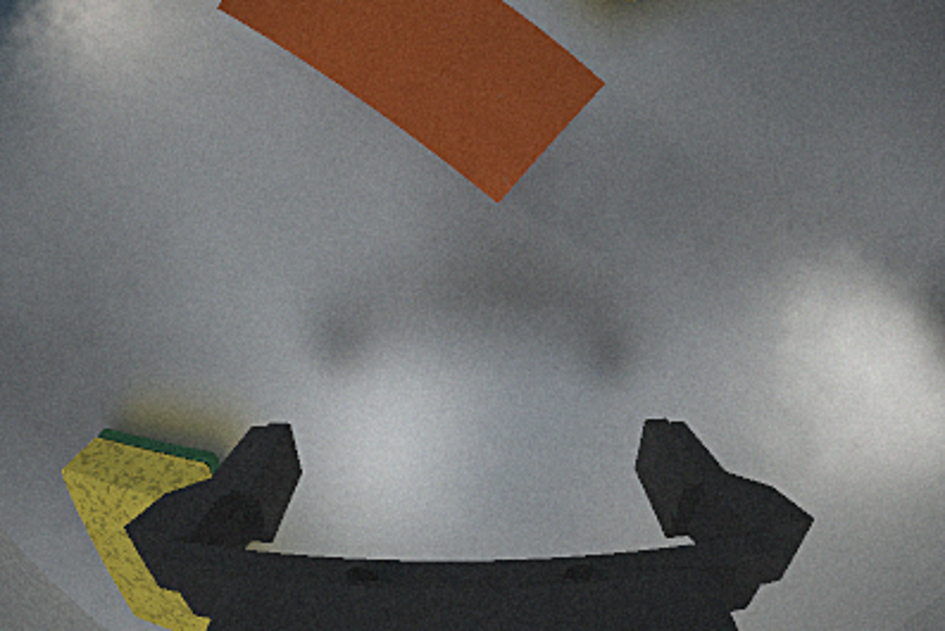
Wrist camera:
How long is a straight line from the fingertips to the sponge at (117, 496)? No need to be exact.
From the end effector fingertips to the sponge at (117, 496) it is 124 mm.

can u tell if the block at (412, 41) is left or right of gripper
The block at (412, 41) is positioned to the gripper's left.

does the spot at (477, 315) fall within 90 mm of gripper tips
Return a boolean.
true

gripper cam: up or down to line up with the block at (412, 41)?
From the wrist cam's viewpoint, getting the tool on the block at (412, 41) means going up.

